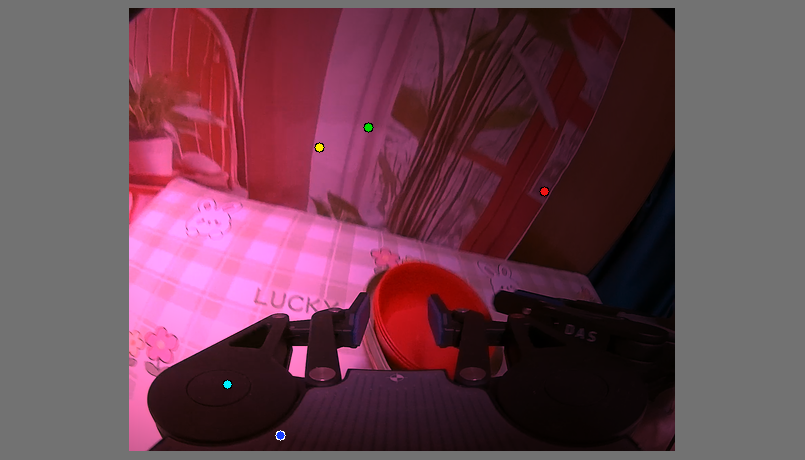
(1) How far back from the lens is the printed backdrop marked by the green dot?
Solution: 0.298 m.
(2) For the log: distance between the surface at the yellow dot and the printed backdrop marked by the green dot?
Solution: 0.071 m.
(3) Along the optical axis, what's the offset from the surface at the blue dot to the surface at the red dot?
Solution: 0.323 m.
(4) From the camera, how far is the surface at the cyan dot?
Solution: 0.046 m.
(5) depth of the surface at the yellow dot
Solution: 0.314 m.
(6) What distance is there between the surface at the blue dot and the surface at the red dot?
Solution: 0.432 m.
